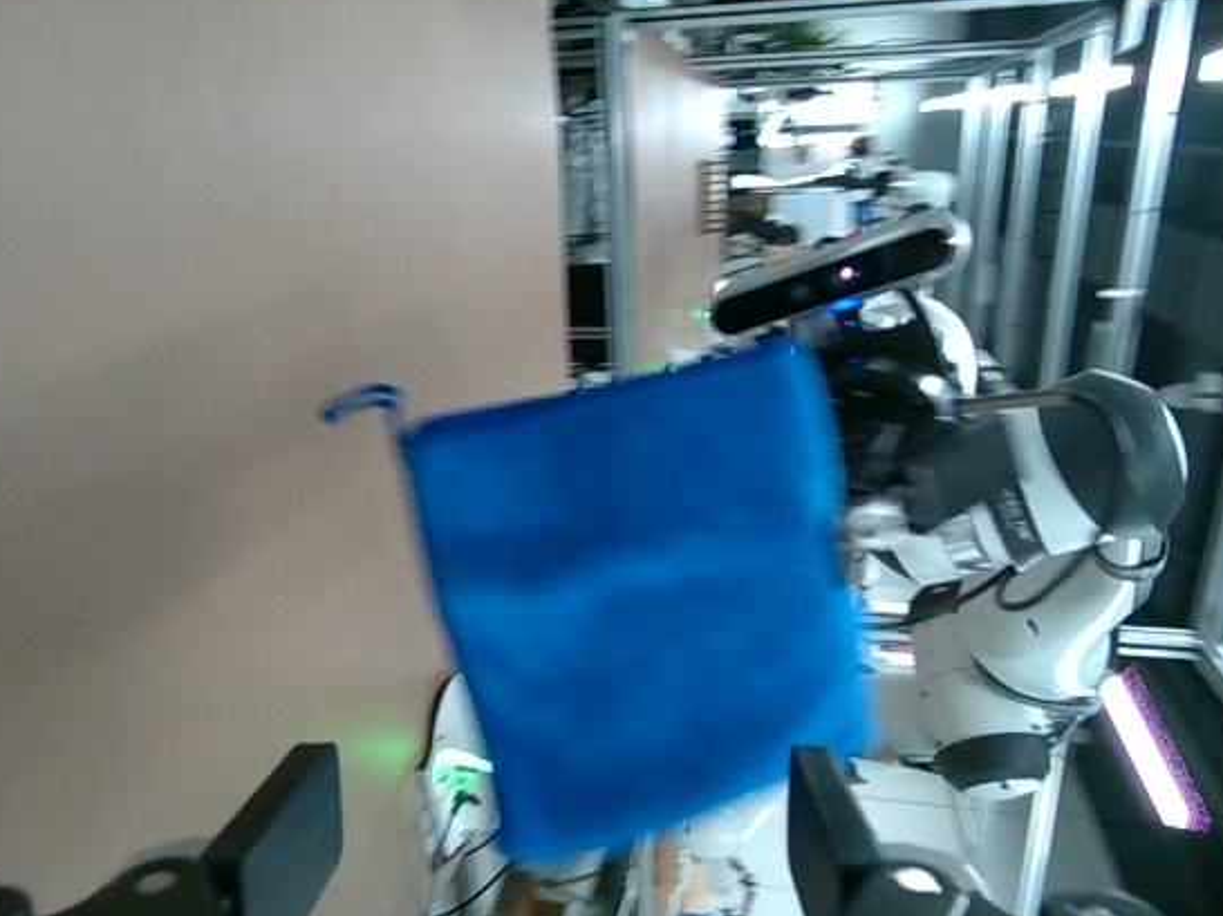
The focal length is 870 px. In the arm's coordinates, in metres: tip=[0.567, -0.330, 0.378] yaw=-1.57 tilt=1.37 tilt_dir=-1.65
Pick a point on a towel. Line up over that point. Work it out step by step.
Towel: at (635, 594)
Where the gripper would land: left of the image
Error right in the image ≈ 0.087 m
Error up in the image ≈ 0.016 m
Image right, in the arm's axes = (cos(yaw), sin(yaw)) = (cos(-1.57), sin(-1.57)) = (0.001, -1.000)
Image up, in the arm's axes = (-sin(yaw), cos(yaw)) = (1.000, 0.001)
Move = error right * image right + error up * image up = 0.087 * (0.001, -1.000) + 0.016 * (1.000, 0.001) = (0.016, -0.087) m
New position = tip + move = (0.567, -0.330) + (0.016, -0.087) = (0.583, -0.417) m
Distance to move = sqrt(0.016^2 + (-0.087)^2) = 0.088 m
Already lined up (within 0.02 m)? 0.088 >= 0.02, so no
